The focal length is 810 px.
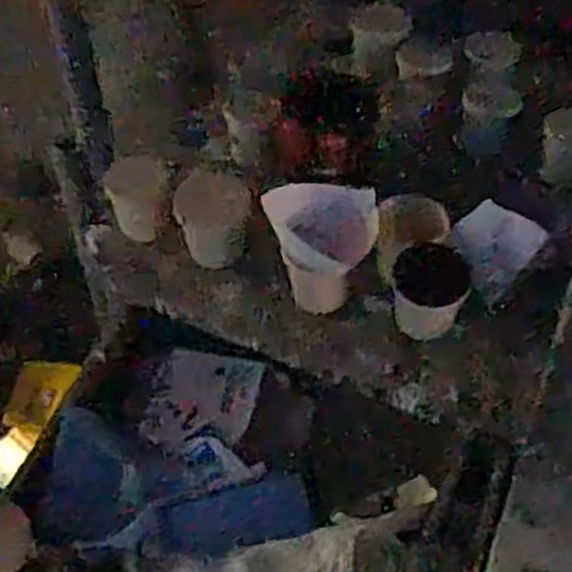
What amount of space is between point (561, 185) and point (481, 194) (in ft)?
0.269

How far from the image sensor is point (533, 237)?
2.760 feet

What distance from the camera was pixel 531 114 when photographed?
83.4 centimetres

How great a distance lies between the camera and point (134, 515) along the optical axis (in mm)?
909

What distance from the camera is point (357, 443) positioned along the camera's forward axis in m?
0.864

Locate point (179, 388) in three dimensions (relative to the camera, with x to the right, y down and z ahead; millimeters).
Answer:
(-124, 120, 949)

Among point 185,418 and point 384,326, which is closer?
point 384,326

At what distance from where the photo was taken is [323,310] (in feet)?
2.845

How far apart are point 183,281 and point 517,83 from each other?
16.50 inches

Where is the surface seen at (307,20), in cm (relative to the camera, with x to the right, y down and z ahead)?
(2.3, -28.0, 86.5)

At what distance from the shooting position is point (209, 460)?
0.930 metres

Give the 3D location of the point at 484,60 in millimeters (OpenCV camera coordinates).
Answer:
(205, -232, 836)

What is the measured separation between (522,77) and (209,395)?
49.0 cm

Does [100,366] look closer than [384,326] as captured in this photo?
No

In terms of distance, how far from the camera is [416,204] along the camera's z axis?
32.59 inches

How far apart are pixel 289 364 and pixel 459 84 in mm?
349

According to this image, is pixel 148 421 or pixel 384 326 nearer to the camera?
pixel 384 326

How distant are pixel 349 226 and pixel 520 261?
184mm

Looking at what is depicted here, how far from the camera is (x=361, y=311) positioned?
855mm

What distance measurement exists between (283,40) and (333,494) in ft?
1.614

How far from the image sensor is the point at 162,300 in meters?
0.937
